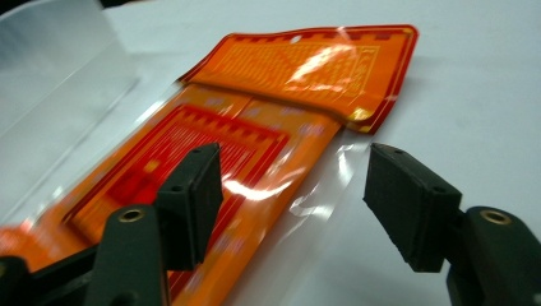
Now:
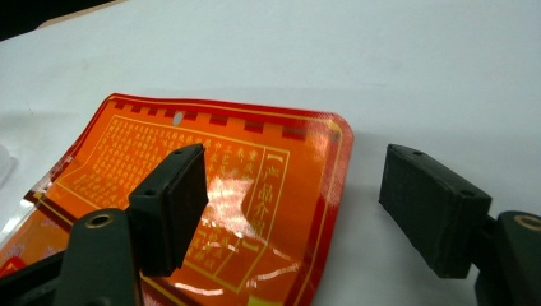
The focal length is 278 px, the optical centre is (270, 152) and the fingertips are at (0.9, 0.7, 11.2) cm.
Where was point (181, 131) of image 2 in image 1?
[300, 45]
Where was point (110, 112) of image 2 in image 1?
[230, 43]
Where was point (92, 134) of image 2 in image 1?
[216, 56]
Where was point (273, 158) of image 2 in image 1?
[367, 52]
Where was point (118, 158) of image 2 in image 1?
[242, 66]
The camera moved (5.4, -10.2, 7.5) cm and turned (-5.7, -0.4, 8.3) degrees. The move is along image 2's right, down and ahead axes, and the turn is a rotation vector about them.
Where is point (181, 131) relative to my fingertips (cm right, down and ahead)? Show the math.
Match in image 1: (300, 45)
Lens distortion: small
Without the rotation = (300, 45) rotated by (5.7, 0.4, -8.3) degrees = (285, 8)
Disparity in y = 8 - 131 = -123 px
Pixels from centre = 8 - 152 = -144 px
Depth = (focal length * move down - pixels from centre * move ahead) / disparity = (278 * (-10.2) - (-144) * 7.5) / (-123) = (-2835.6 - (-1080)) / (-123) = -1755.6 / (-123) = 14.3 cm
Right of the camera = (x - centre x) * depth / focal length = (181 - 270) * 14.3 / 278 = -4.6 cm
Down from the camera = (y - centre y) * depth / focal length = (131 - 152) * 14.3 / 278 = -1.1 cm
Offset = (right, down, depth) - fingertips = (-4.6, -1.1, 14.3) - (0.9, 0.7, 11.2) = (-5.5, -1.8, 3.1) cm
Between the fingers? no
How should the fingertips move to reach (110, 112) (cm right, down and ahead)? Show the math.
Match in image 1: (230, 43)
Lens distortion: small
Without the rotation = (230, 43) rotated by (5.7, 0.4, -8.3) degrees = (212, 17)
Disparity in x = 212 - 110 = 102 px
Pixels from centre = 212 - 270 = -58 px
Depth = (focal length * move right - pixels from centre * move ahead) / disparity = (278 * 5.4 - (-58) * 7.5) / 102 = (1501.2 - (-435)) / 102 = 1936.2 / 102 = 19.0 cm
Right of the camera = (x - centre x) * depth / focal length = (110 - 270) * 19.0 / 278 = -10.9 cm
Down from the camera = (y - centre y) * depth / focal length = (112 - 152) * 19.0 / 278 = -2.7 cm
Offset = (right, down, depth) - fingertips = (-10.9, -2.7, 19.0) - (0.9, 0.7, 11.2) = (-11.8, -3.4, 7.8) cm
Between the fingers? no
